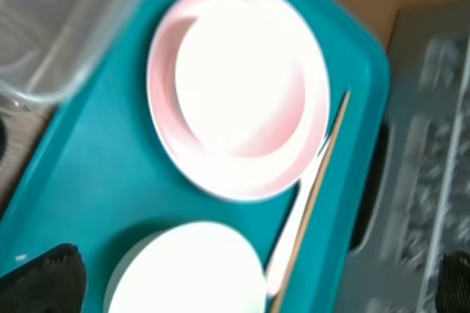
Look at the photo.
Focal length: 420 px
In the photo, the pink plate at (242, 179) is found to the left of the gripper.
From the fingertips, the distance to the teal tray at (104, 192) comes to 0.232 m.
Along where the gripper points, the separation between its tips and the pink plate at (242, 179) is 0.229 m.
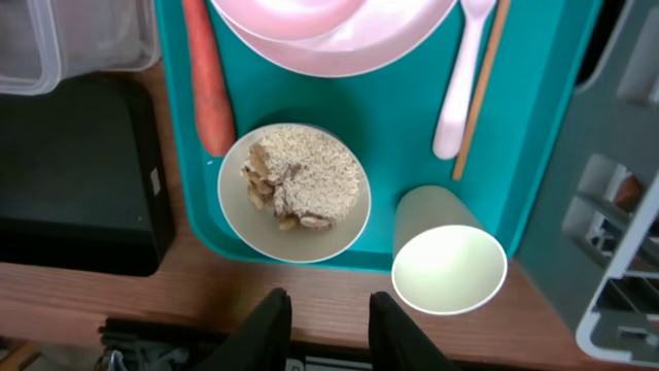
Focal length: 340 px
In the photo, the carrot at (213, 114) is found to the left of the gripper.
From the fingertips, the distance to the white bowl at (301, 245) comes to 0.195 m.
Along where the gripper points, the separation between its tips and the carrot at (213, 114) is 0.184 m.
